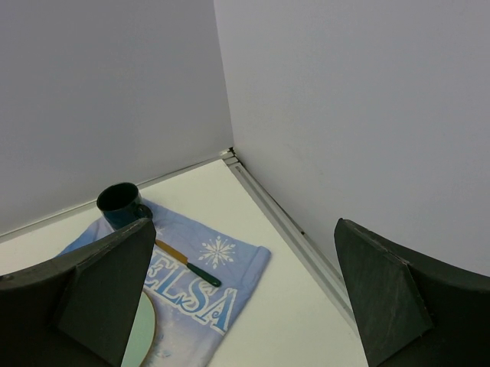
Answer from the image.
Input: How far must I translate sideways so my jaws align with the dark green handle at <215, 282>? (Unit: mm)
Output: 50 millimetres to the left
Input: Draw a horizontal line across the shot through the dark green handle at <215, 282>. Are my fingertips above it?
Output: yes
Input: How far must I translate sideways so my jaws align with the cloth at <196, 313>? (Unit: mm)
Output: 79 millimetres to the left
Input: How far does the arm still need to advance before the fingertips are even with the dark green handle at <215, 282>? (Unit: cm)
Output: about 14.0 centimetres
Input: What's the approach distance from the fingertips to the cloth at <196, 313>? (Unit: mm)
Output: about 85 millimetres
